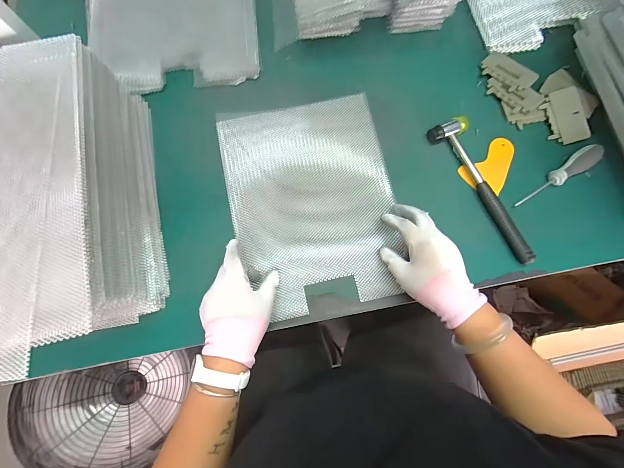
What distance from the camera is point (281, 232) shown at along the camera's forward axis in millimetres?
480

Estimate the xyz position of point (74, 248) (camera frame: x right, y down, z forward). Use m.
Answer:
(-0.239, 0.015, 0.318)

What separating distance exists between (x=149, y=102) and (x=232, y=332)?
407 mm

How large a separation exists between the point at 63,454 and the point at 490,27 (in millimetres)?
1250

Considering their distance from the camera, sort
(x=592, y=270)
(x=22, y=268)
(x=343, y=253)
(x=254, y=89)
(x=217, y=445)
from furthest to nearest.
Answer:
1. (x=592, y=270)
2. (x=254, y=89)
3. (x=343, y=253)
4. (x=217, y=445)
5. (x=22, y=268)

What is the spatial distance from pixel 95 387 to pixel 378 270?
0.787 meters

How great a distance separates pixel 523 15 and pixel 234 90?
511 millimetres

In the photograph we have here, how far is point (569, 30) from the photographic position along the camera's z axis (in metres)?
0.535

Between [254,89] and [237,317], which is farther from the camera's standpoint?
[254,89]

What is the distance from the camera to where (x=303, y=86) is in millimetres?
554

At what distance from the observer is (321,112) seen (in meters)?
0.514

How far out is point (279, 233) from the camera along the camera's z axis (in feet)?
1.571

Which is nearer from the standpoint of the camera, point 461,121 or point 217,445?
point 217,445

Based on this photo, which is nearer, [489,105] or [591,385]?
[489,105]

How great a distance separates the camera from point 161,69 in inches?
20.55

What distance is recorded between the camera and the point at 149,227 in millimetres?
455

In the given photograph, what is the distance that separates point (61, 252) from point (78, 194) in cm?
6.3

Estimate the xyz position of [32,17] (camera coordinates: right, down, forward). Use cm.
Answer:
(-49.1, -38.0, 55.4)

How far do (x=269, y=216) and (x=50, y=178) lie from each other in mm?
261

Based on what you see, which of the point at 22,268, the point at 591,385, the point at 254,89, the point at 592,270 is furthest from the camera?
the point at 592,270

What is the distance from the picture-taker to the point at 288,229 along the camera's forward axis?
0.484 m

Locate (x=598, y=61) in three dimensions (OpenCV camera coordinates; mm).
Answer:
(414, -249, 455)

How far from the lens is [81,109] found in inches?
14.45
